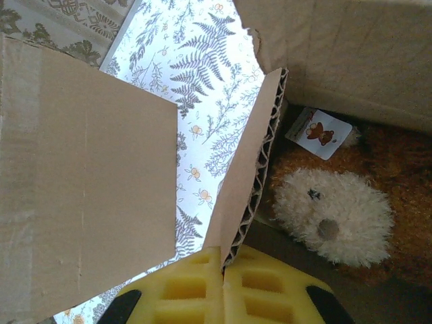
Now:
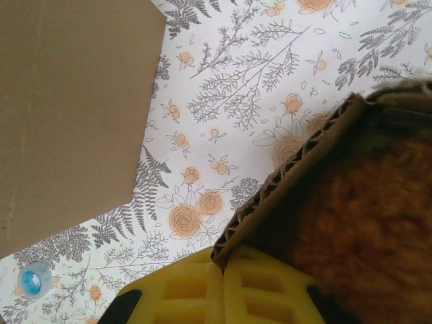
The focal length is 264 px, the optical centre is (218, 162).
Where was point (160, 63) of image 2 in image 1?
[179, 138]
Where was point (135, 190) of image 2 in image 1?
[177, 245]
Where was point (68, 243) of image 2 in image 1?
hidden
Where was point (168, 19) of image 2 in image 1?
[178, 105]
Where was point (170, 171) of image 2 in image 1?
[201, 223]
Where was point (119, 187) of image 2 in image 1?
[161, 243]
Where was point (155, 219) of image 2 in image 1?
hidden
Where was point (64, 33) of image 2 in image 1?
[101, 139]
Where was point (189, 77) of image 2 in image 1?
[201, 143]
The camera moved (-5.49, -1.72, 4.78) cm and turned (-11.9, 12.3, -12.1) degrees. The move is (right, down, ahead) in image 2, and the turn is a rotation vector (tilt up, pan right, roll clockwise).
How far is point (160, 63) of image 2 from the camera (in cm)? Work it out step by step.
In image 1: (179, 138)
Lens distortion: small
Without the rotation = (179, 138) rotated by (11.9, -12.3, 12.1) degrees = (128, 63)
Parallax in x = 128 − 160 = -32 px
Pixels from centre = 128 − 218 = -90 px
Depth = (focal length × move right − pixels from centre × move ahead) ÷ parallax = (264 × (-5.49) − (-90) × 4.78) ÷ (-32) = (-1449.36 − (-430.2)) ÷ (-32) = -1019.16 ÷ (-32) = 31.8 cm
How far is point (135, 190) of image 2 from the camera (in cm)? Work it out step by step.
In image 1: (177, 245)
Lens distortion: small
Without the rotation = (177, 245) rotated by (11.9, -12.3, 12.1) degrees = (108, 175)
Parallax in x = 108 − 135 = -27 px
Pixels from centre = 108 − 218 = -110 px
Depth = (focal length × move right − pixels from centre × move ahead) ÷ parallax = (264 × (-5.49) − (-110) × 4.78) ÷ (-27) = (-1449.36 − (-525.8)) ÷ (-27) = -923.56 ÷ (-27) = 34.2 cm
